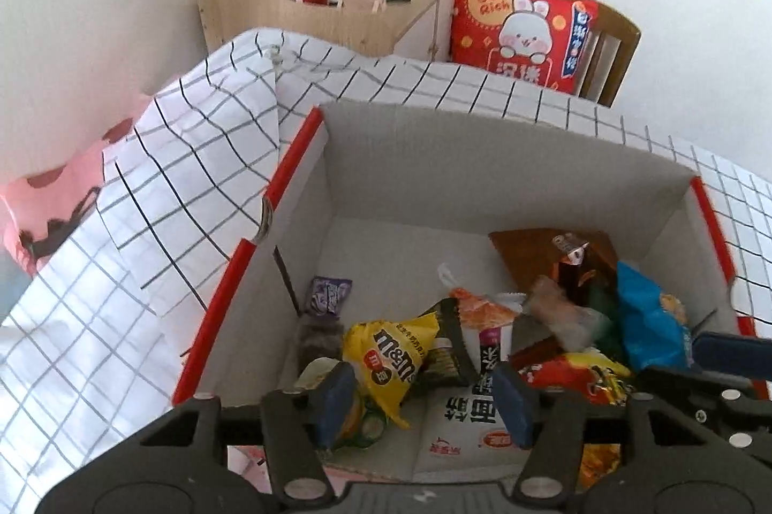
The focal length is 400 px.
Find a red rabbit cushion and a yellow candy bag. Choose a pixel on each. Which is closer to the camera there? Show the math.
Red rabbit cushion: pixel (515, 30), depth ≈ 79.1 cm
Yellow candy bag: pixel (385, 354), depth ≈ 19.3 cm
Depths: 19.3 < 79.1
Closer: yellow candy bag
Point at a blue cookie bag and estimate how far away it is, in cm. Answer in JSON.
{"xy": [656, 337], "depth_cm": 19.6}
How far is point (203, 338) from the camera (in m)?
0.146
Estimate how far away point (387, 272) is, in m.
0.294
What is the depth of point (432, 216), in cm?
30.9
